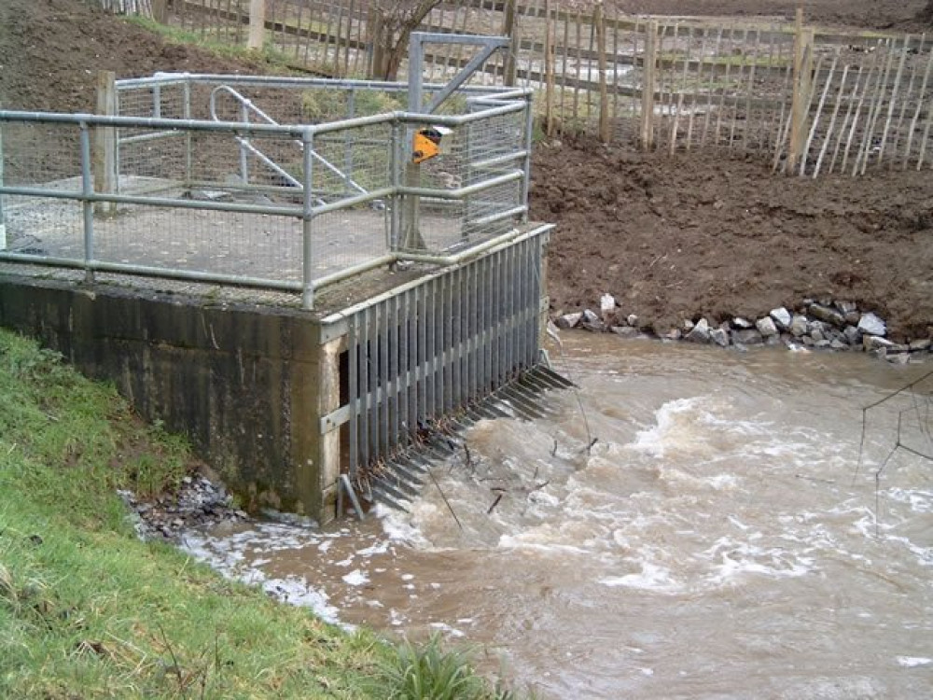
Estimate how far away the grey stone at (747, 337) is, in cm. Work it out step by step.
Endpoints: (731, 338), (762, 335)
Physical size ≈ 36.7 cm
Size in the image = √((762 - 731)² + (338 - 335)²) = 31 px
Focal length ≈ 1250 px
Depth = focal length × physical size / size in the image = 1250 × 36.7 / 31 = 1479.8 cm
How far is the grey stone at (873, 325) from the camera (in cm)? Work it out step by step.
Endpoints: (857, 325), (886, 325)
Physical size ≈ 32.9 cm
Size in the image = 886 - 857 = 29 px
Depth = focal length × physical size / size in the image = 1250 × 32.9 / 29 = 1418.1 cm
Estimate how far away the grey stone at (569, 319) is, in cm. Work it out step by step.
Endpoints: (554, 320), (582, 316)
Physical size ≈ 33.7 cm
Size in the image = √((582 - 554)² + (320 - 316)²) = 28 px
Depth = focal length × physical size / size in the image = 1250 × 33.7 / 28 = 1504.5 cm
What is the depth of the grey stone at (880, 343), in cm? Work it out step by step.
Endpoints: (862, 341), (893, 345)
Physical size ≈ 35.1 cm
Size in the image = √((893 - 862)² + (345 - 341)²) = 31 px
Depth = focal length × physical size / size in the image = 1250 × 35.1 / 31 = 1415.3 cm
